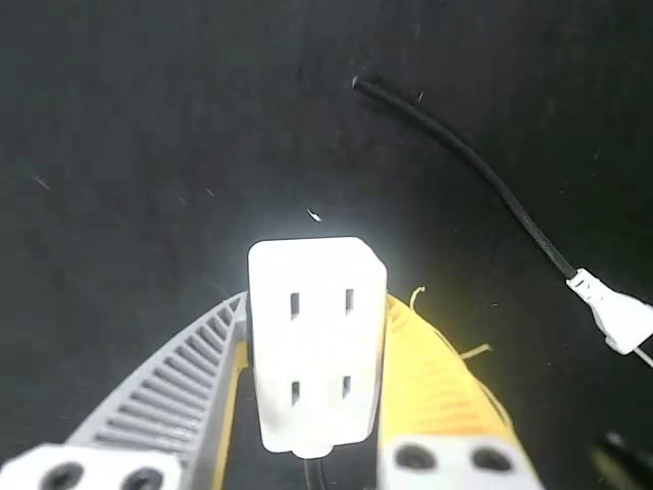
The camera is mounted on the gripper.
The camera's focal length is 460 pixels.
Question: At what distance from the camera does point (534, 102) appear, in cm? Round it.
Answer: About 20cm.

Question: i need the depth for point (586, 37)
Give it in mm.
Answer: Roughly 191mm from the viewpoint.

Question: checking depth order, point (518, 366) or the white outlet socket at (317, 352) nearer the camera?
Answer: The white outlet socket at (317, 352) sits closer.

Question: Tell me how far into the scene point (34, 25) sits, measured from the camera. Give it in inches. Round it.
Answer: Close to 8in.

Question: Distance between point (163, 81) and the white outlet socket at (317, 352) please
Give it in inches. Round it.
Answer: Around 6in.

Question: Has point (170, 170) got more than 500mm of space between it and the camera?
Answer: no

